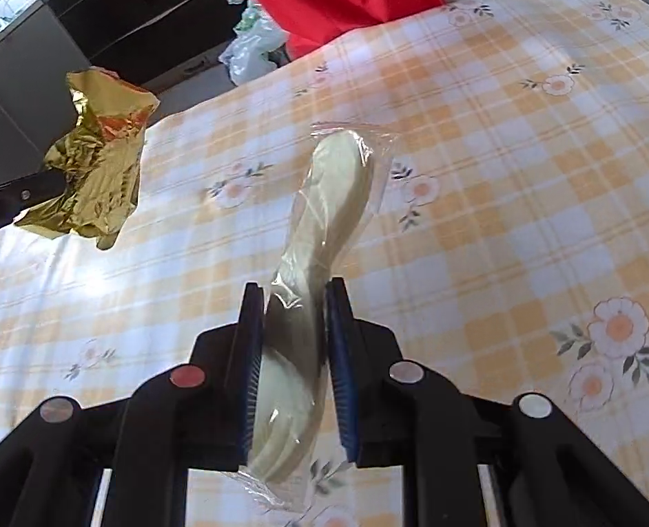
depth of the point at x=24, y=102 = 1.56 meters
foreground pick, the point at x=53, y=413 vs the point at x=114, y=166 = the point at x=53, y=413
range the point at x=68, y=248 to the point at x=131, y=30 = 1.67 meters
